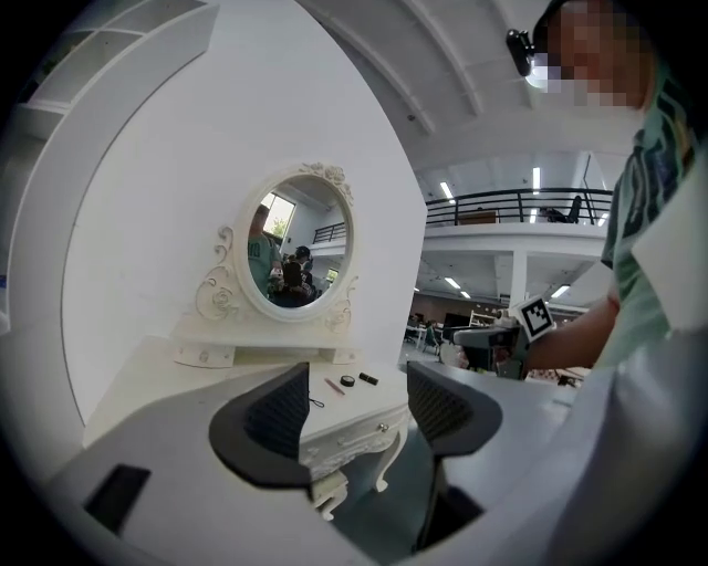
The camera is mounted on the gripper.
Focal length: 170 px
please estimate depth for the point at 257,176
Roughly 48.8cm.
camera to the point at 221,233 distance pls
About 44.4cm.
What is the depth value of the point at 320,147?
62.7cm, roughly.
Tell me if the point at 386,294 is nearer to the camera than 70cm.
No
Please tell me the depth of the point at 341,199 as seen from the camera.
Close to 75.3cm.
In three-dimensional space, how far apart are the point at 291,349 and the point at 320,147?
I'd say 89.9cm.
